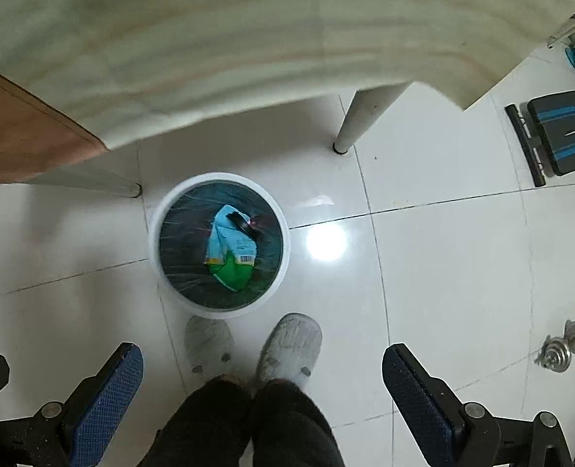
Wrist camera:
Checking: how far is the white bin at (284, 262) from my camera right now? About 46.2 cm.
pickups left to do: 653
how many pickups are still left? 653 pickups
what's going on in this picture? it's a view down onto a shiny white tiled floor, with a round white-rimmed bin holding a bit of rubbish near a table's edge and someone's feet just below it.
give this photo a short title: looking down at a bin under a table
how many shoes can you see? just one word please two
